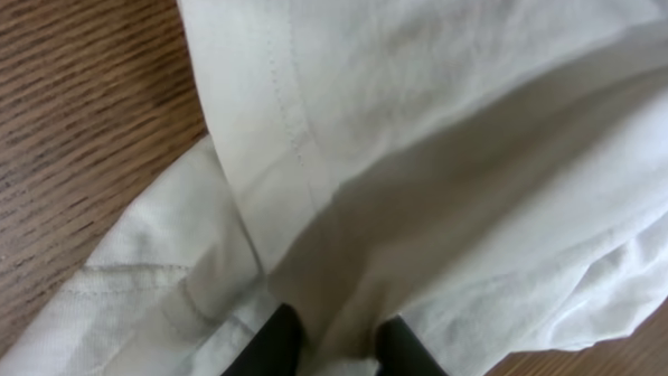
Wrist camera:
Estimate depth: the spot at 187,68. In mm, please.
Its depth is about 90 mm.
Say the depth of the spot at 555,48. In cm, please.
About 12.6 cm from the camera.
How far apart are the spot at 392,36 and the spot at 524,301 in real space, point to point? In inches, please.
Roughly 3.8 in in a straight line.
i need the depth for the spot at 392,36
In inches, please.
Its depth is about 4.1 in.
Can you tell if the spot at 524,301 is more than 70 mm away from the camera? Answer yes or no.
Yes
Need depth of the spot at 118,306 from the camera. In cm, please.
Roughly 9.3 cm.
